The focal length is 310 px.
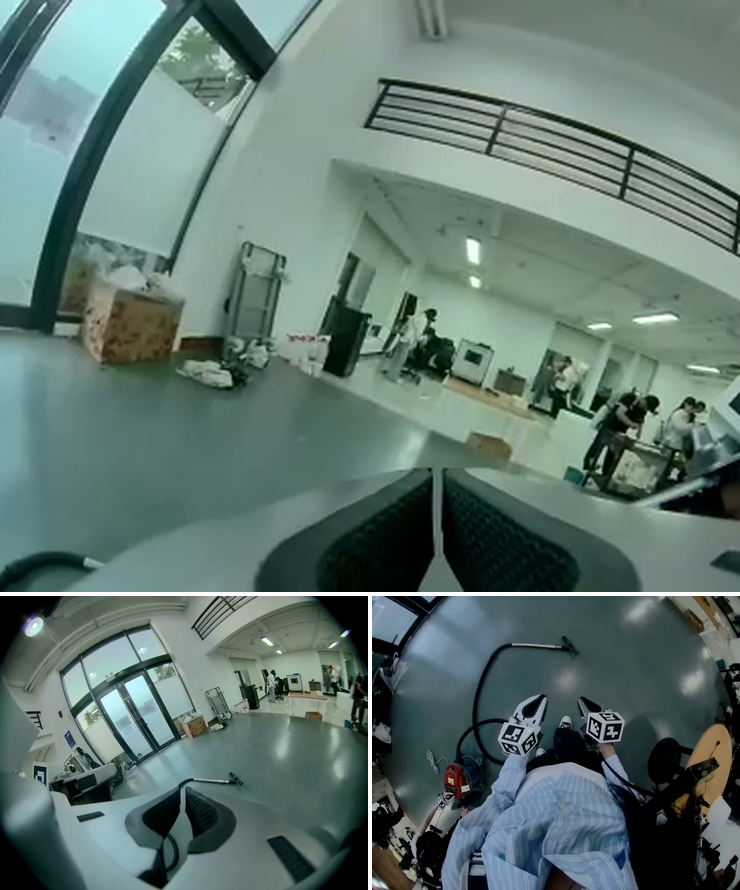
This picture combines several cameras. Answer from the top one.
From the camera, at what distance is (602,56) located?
8.382 feet

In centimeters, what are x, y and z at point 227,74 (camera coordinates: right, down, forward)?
(-123.7, -179.9, 222.0)

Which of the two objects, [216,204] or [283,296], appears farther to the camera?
[283,296]

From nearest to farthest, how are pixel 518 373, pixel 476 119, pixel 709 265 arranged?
pixel 709 265 → pixel 476 119 → pixel 518 373

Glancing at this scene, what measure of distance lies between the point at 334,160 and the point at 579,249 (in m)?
3.07

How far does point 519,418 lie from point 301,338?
274.2 centimetres

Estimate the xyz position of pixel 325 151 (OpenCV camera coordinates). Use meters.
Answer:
(-0.516, -1.583, 3.298)

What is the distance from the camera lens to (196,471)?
1207 millimetres

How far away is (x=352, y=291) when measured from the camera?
18.066 feet

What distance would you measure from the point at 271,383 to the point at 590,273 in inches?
163.32

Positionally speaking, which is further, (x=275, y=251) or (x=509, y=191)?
(x=275, y=251)

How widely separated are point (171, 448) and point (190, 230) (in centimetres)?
178.7

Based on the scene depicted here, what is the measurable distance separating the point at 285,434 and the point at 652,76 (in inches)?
206.52

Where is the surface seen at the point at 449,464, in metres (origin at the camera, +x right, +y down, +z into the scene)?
(0.567, 1.277, 2.061)

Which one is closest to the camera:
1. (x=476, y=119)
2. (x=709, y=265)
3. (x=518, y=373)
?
(x=709, y=265)

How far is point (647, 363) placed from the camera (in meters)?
4.73

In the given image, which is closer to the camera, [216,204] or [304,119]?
[216,204]

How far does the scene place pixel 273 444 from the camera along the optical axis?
1675 mm

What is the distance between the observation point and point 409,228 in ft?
18.33

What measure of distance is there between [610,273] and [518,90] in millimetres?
2605

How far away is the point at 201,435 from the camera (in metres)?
1.49

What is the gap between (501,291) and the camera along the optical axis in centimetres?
588.8

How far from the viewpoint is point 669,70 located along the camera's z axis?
85.54 inches
